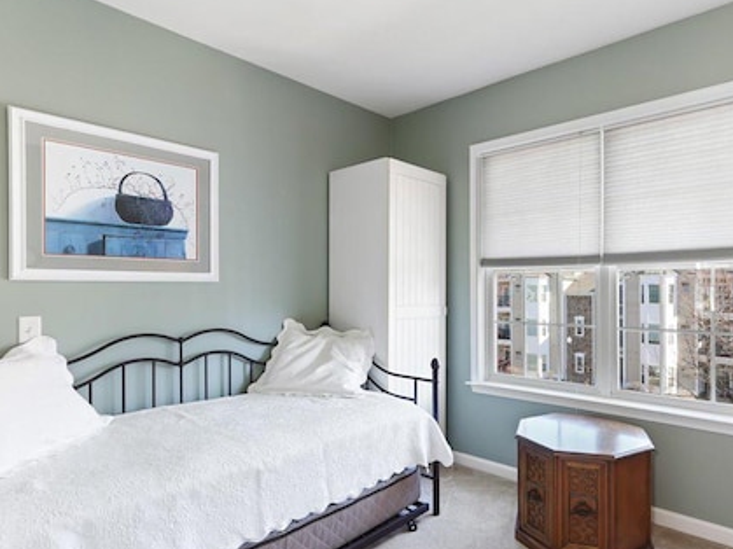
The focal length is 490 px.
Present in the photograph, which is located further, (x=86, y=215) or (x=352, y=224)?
(x=352, y=224)

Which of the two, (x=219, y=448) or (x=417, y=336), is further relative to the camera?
(x=417, y=336)

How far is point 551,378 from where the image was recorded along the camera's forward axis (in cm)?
294

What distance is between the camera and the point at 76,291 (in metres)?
2.49

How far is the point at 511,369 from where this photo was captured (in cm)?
317

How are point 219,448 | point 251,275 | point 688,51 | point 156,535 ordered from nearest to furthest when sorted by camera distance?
point 156,535
point 219,448
point 688,51
point 251,275

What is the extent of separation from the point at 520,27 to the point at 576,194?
975mm

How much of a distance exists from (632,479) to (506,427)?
1.10 meters

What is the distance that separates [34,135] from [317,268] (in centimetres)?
164

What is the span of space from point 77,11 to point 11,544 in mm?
2270

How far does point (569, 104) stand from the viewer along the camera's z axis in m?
2.83

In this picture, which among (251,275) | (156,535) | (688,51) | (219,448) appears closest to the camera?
(156,535)

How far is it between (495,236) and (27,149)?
251 centimetres

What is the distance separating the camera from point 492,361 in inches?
129

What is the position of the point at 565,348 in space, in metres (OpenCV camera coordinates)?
(1.24, 0.46, 2.88)

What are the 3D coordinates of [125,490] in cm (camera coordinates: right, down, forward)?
(-74, 68, 162)

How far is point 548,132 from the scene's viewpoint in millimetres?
2906

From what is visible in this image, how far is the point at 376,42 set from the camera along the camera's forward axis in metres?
2.80

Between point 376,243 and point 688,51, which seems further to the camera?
point 376,243

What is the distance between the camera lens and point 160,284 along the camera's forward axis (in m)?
2.75

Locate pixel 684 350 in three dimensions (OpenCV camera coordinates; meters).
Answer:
(1.67, 0.40, 2.37)

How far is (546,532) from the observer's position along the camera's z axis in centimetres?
215

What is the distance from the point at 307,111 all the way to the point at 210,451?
232 cm
